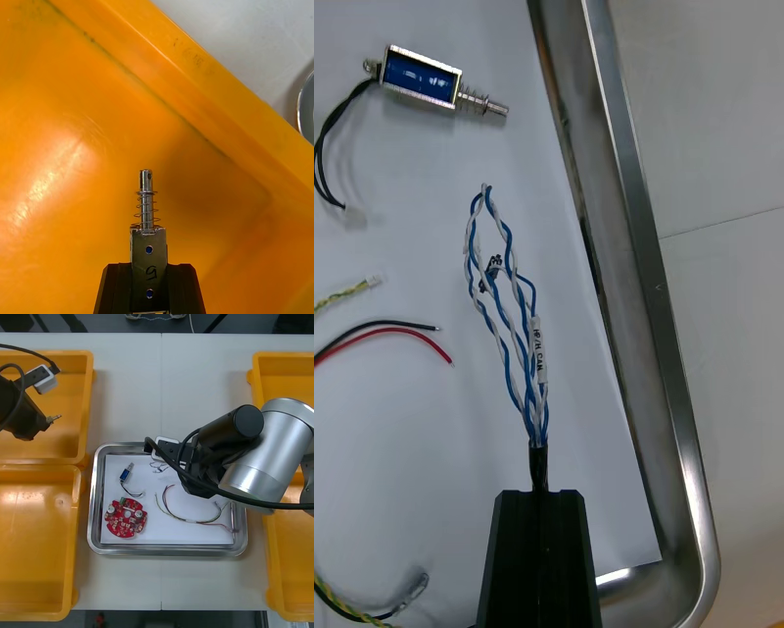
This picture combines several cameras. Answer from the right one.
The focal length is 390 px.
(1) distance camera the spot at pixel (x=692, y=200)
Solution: 19.7 centimeters.
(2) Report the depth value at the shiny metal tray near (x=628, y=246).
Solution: 16.2 centimeters.
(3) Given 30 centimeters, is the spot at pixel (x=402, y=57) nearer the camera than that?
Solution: Yes.
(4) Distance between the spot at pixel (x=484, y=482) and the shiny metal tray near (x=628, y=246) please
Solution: 12.9 centimeters.
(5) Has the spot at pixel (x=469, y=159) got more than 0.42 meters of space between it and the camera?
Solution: No.
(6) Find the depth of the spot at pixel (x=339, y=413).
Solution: 17.0 centimeters.
